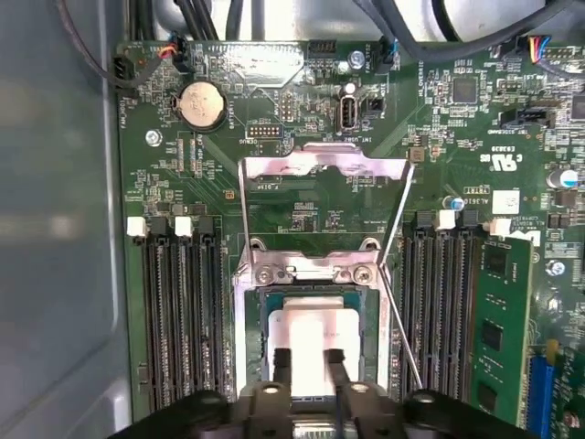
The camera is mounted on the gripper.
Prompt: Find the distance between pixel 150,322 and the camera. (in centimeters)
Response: The camera sees pixel 150,322 at a depth of 17.5 cm.

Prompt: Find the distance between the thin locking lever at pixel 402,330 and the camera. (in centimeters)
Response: The camera sees the thin locking lever at pixel 402,330 at a depth of 17.8 cm.

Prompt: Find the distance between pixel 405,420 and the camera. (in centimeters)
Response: The camera sees pixel 405,420 at a depth of 10.1 cm.

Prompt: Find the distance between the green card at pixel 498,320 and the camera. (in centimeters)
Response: The camera sees the green card at pixel 498,320 at a depth of 15.8 cm.

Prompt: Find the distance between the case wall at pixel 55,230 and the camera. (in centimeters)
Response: The camera sees the case wall at pixel 55,230 at a depth of 12.6 cm.

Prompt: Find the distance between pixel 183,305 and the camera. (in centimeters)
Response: The camera sees pixel 183,305 at a depth of 17.5 cm.

